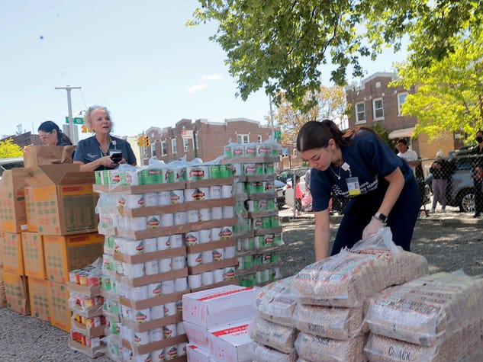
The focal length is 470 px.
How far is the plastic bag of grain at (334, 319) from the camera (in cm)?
233.8
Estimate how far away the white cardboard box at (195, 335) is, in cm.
370.9
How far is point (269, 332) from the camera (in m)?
2.705
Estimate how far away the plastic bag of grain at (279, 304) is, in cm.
275.2
